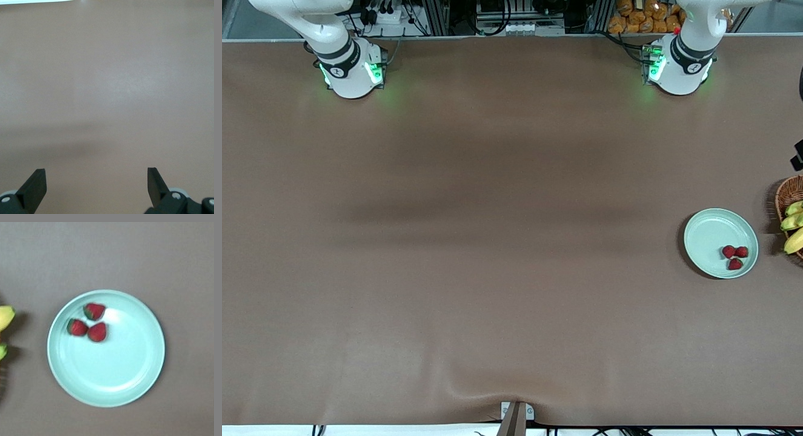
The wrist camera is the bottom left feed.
**Question:** Could you tell me the width of the plate @ x=123, y=372? (in cm) Leave out the unit.
**Answer:** 19.9

**Question:** i need the depth for the plate @ x=123, y=372
(in cm) Leave out the unit.
**Answer:** 63.4

